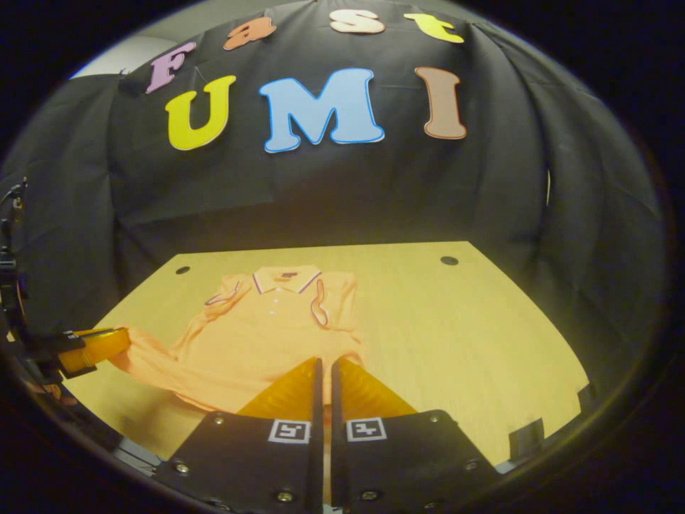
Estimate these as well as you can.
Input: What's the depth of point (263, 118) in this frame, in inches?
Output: 20.8 in from the camera.
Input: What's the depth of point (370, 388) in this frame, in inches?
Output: 3.9 in from the camera.
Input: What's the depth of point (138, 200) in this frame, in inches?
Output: 24.2 in from the camera.
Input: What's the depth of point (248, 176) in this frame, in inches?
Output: 24.3 in from the camera.
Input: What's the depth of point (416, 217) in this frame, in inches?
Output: 27.3 in from the camera.
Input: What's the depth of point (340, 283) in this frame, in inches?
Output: 20.0 in from the camera.
